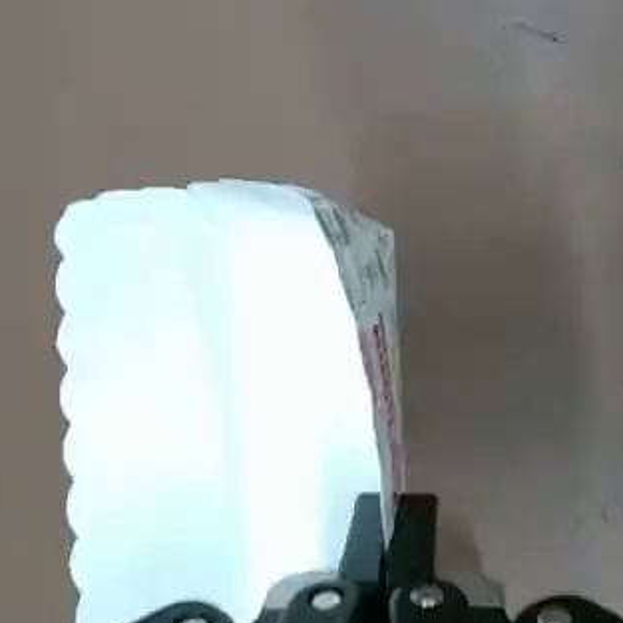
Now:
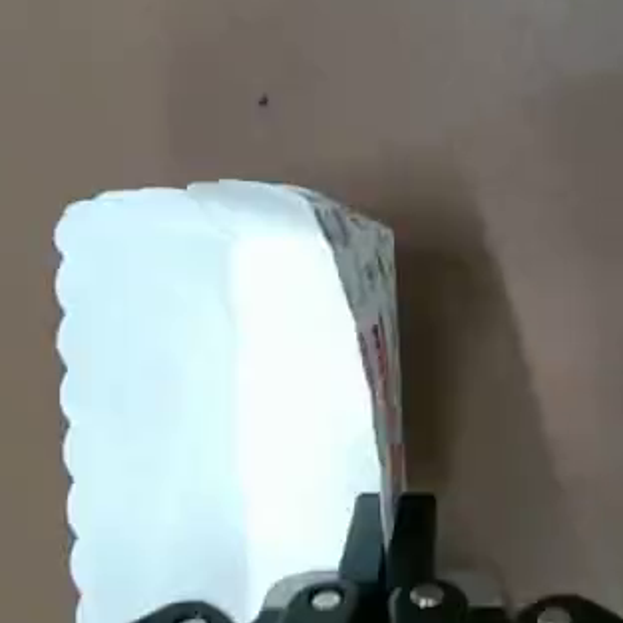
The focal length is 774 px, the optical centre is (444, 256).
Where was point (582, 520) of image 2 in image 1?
[534, 502]
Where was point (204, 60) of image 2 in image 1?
[321, 186]
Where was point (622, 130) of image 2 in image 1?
[590, 279]
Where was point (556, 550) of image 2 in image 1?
[515, 519]
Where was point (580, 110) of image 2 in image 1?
[567, 264]
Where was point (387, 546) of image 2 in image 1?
on the gripper
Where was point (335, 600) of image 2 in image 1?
on the gripper
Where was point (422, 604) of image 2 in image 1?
on the gripper
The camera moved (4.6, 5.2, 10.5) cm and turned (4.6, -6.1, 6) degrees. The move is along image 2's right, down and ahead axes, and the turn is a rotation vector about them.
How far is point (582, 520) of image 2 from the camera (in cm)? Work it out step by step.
Same point in image 1: (534, 502)
Lens distortion: small
Corrected for the turn = (534, 502) rotated by (-4.6, 6.1, -6) degrees = (653, 562)
Disparity in x = 653 − 582 = 71 px
Pixels from centre = 653 − 444 = 209 px
Depth = (focal length × move right − pixels from centre × move ahead) ÷ disparity = (774 × 4.6 − 209 × 10.5) ÷ 71 = (3560.4 − 2194.5) ÷ 71 = 1365.9 ÷ 71 = 19.2 cm
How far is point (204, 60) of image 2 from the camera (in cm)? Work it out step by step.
Same point in image 1: (321, 186)
Lens distortion: small
Corrected for the turn = (321, 186) rotated by (-4.6, 6.1, -6) degrees = (401, 257)
Disparity in x = 401 − 204 = 197 px
Pixels from centre = 401 − 444 = -43 px
Depth = (focal length × move right − pixels from centre × move ahead) ÷ disparity = (774 × 4.6 − (-43) × 10.5) ÷ 197 = (3560.4 − (-451.5)) ÷ 197 = 4011.9 ÷ 197 = 20.4 cm
